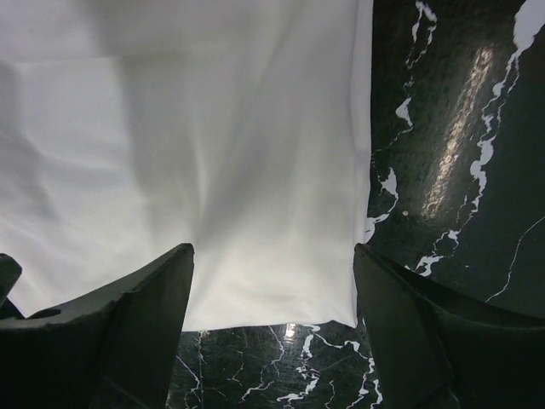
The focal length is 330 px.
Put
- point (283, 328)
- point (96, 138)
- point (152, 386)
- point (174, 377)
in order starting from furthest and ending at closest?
point (174, 377) > point (283, 328) > point (96, 138) > point (152, 386)

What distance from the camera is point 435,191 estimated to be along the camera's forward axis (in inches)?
6.12

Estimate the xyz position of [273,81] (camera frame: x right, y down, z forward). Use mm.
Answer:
(-1, -48, 127)

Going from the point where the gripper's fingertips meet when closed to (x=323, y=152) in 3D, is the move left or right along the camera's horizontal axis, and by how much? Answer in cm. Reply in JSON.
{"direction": "right", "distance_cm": 2.2}

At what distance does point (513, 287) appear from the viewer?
0.182m

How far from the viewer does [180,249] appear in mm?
135

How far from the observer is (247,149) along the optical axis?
142mm

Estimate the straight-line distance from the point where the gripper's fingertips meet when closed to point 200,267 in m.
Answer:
0.046

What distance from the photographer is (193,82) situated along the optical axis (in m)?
0.133

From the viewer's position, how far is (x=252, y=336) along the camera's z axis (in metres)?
0.232

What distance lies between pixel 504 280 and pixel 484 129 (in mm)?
92

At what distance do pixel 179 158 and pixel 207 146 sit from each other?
0.014m

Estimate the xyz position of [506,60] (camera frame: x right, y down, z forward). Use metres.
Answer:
(0.086, -0.055, 0.123)

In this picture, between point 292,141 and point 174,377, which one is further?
point 174,377

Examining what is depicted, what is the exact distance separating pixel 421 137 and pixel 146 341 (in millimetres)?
130

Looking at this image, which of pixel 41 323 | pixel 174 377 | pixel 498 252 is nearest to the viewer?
pixel 41 323

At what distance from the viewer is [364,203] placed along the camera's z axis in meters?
0.158

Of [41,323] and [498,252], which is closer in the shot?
[41,323]

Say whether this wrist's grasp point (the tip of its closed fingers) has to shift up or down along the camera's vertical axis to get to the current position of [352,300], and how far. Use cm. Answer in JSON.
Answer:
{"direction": "down", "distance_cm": 3.0}

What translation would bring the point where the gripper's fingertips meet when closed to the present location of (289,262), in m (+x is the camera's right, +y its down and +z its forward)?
(0.008, 0.008, 0.020)

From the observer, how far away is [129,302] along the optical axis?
0.279 ft

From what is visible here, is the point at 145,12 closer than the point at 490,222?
Yes

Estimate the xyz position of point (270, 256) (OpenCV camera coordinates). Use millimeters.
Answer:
(-3, 24, 167)

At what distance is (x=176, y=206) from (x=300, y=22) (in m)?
0.093

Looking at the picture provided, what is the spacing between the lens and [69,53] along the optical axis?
0.129 m

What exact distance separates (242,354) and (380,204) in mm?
155

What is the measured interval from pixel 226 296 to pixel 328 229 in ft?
0.230
